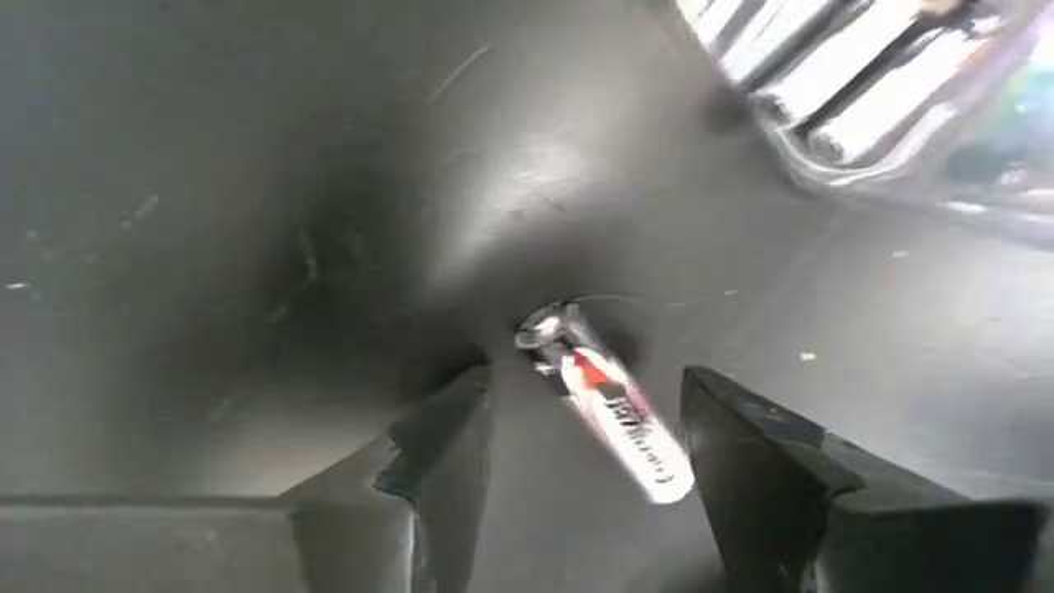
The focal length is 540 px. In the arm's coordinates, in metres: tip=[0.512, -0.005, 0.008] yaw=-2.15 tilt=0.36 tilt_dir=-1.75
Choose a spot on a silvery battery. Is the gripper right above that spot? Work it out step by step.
Silvery battery: pixel (618, 410)
Going straight down, the gripper lands at: (570, 379)
Gap right in the picture ≈ 0.011 m
Gap up in the picture ≈ -0.008 m
Picture right, in the arm's axes = (cos(yaw), sin(yaw)) = (cos(-2.15), sin(-2.15)) = (-0.547, -0.837)
Picture up, in the arm's axes = (-sin(yaw), cos(yaw)) = (0.837, -0.547)
Move = gap right * picture right + gap up * picture up = 0.011 * (-0.547, -0.837) + (-0.008) * (0.837, -0.547) = (-0.013, -0.005) m
Goal = tip + move = (0.512, -0.005) + (-0.013, -0.005) = (0.499, -0.010) m
Length of the move = sqrt((-0.013)^2 + (-0.005)^2) = 0.014 m
Lined up (within 0.02 m)? 0.014 < 0.02, so yes
